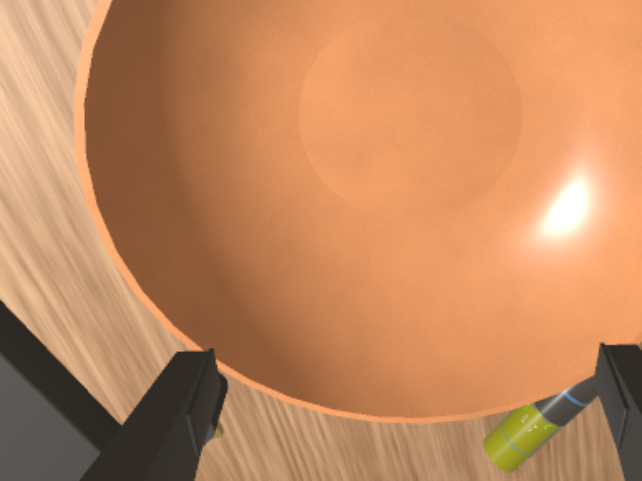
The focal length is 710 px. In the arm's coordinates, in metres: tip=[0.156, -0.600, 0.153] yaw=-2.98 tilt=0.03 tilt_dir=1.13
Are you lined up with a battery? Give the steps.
Battery: at (536, 425)
Spot straight below the gripper: (408, 112)
Gap right in the picture ≈ 0.056 m
Gap up in the picture ≈ -0.143 m
Picture right, in the arm's axes = (cos(yaw), sin(yaw)) = (cos(-2.98), sin(-2.98)) = (-0.987, -0.161)
Picture up, in the arm's axes = (-sin(yaw), cos(yaw)) = (0.161, -0.987)
Move = gap right · picture right + gap up · picture up = 0.056 · (-0.987, -0.161) + (-0.143) · (0.161, -0.987) = (-0.078, 0.132) m
New position = tip + move = (0.156, -0.600) + (-0.078, 0.132) = (0.078, -0.468) m
Distance to move = √((-0.078)² + 0.132²) = 0.153 m
Lined up (within 0.02 m)? 0.153 ≥ 0.02, so no
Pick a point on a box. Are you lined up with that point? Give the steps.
Box: at (17, 440)
Spot straight below the gripper: (408, 112)
Gap right in the picture ≈ -0.179 m
Gap up in the picture ≈ -0.150 m
Picture right, in the arm's axes = (cos(yaw), sin(yaw)) = (cos(-2.98), sin(-2.98)) = (-0.987, -0.161)
Picture up, in the arm's axes = (-sin(yaw), cos(yaw)) = (0.161, -0.987)
Move = gap right · picture right + gap up · picture up = -0.179 · (-0.987, -0.161) + (-0.150) · (0.161, -0.987) = (0.153, 0.177) m
New position = tip + move = (0.156, -0.600) + (0.153, 0.177) = (0.309, -0.423) m
Distance to move = √(0.153² + 0.177²) = 0.234 m
Lined up (within 0.02 m)? 0.234 ≥ 0.02, so no
